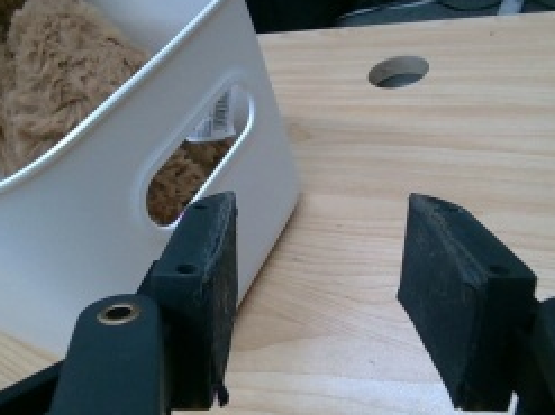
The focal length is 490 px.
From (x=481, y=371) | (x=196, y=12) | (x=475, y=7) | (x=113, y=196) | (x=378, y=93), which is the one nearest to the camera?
(x=481, y=371)

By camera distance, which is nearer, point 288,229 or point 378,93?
point 288,229

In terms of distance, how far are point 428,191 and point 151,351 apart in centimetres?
26.2

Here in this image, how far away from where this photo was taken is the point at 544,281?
23.6cm

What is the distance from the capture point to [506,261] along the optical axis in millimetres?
75

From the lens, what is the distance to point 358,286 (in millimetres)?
265

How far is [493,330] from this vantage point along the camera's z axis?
7.4cm

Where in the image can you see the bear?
[10,50]

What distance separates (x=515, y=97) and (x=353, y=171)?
0.12 m

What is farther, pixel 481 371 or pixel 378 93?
pixel 378 93

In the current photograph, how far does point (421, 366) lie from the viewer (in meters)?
0.22

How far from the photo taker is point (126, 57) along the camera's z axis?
0.731 ft

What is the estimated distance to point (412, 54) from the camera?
0.42 metres

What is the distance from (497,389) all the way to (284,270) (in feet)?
0.70

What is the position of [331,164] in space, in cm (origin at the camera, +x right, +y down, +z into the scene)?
(3.8, -3.0, 34.5)

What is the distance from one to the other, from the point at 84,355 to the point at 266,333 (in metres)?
0.21

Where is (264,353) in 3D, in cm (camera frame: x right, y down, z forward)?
(-0.7, 7.6, 25.3)

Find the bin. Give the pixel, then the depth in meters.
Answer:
(32,218), 0.160 meters

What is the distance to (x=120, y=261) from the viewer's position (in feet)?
0.62
